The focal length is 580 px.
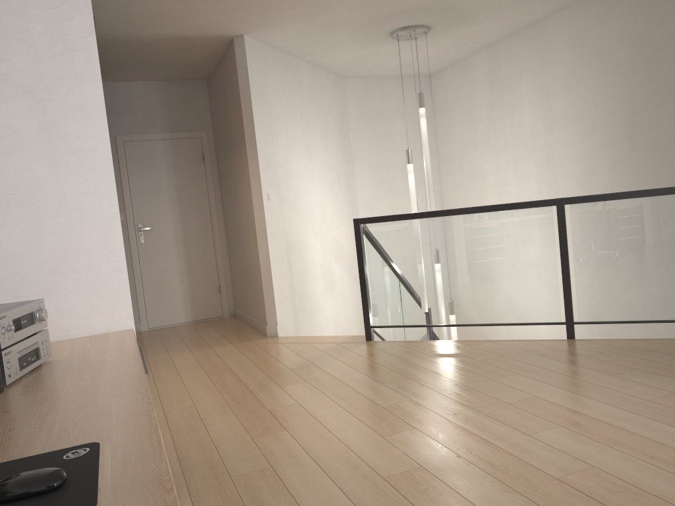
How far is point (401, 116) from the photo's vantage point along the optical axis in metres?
7.49

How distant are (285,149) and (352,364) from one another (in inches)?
97.1

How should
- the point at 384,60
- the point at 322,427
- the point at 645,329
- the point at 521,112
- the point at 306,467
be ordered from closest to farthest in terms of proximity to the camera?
1. the point at 306,467
2. the point at 322,427
3. the point at 645,329
4. the point at 521,112
5. the point at 384,60

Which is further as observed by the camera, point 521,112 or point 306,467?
point 521,112

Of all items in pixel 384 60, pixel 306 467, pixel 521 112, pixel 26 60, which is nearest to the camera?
pixel 26 60

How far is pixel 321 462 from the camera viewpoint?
254cm

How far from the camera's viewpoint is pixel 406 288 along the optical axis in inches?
181

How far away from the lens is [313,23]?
16.5ft

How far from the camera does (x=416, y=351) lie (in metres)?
4.26

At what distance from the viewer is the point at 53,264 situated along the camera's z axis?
6.34 feet

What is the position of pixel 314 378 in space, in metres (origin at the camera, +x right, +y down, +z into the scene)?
(-0.15, 0.83, 3.85)

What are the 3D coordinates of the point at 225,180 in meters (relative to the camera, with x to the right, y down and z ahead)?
(-1.21, -0.78, 6.31)

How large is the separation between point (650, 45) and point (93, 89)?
171 inches

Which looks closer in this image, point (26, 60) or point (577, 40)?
point (26, 60)

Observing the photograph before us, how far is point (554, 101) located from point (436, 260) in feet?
7.63

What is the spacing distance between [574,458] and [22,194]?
88.5 inches

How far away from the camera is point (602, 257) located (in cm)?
402

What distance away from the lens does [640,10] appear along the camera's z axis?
4.65 meters

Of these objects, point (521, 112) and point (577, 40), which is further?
point (521, 112)

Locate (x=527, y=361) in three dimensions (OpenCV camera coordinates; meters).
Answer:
(1.21, 0.69, 3.72)

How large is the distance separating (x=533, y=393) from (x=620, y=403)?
17.0 inches

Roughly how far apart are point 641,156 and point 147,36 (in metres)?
4.22

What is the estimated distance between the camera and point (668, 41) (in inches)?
176
